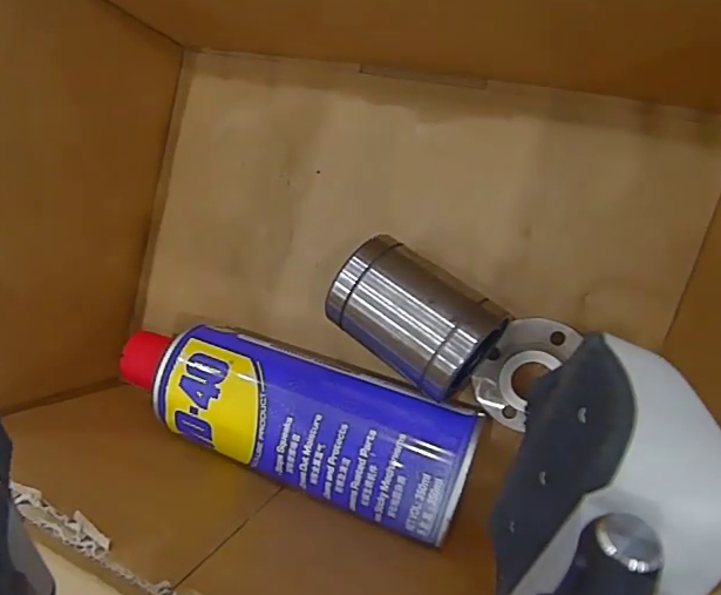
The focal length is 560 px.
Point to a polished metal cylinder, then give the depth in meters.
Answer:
(414, 315), 0.243 meters

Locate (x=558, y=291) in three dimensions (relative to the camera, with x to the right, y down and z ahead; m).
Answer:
(0.092, -0.002, 0.281)

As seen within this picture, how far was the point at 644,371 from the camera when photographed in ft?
0.300

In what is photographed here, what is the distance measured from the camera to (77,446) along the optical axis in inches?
9.98

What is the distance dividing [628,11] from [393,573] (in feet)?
0.717

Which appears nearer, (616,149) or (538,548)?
(538,548)

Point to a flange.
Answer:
[525,371]

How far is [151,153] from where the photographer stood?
0.318 m

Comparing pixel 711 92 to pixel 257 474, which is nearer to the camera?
pixel 711 92

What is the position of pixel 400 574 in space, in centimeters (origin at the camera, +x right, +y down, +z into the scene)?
(1.6, 11.7, 23.2)

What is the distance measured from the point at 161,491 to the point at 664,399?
218 millimetres

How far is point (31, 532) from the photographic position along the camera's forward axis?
0.193 meters

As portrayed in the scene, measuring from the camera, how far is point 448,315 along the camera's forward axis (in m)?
0.241

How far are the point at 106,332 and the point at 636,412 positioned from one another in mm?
307

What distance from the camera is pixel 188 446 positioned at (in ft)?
0.953

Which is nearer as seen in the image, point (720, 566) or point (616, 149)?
point (720, 566)

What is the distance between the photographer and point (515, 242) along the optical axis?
0.935ft

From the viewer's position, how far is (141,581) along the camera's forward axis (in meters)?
0.183
